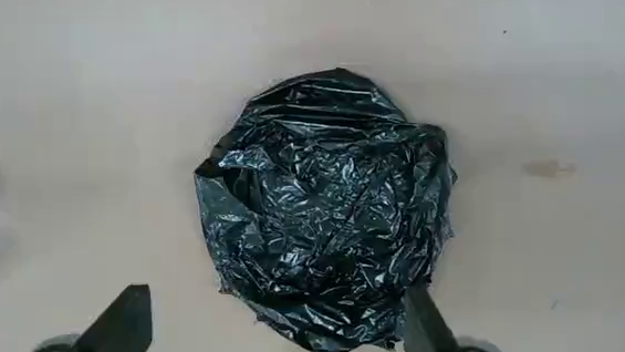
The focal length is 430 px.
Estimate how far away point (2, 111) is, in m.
0.58
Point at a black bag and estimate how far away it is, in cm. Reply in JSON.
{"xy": [324, 192], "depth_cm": 57.3}
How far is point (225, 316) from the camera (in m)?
0.64
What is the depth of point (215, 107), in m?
0.57
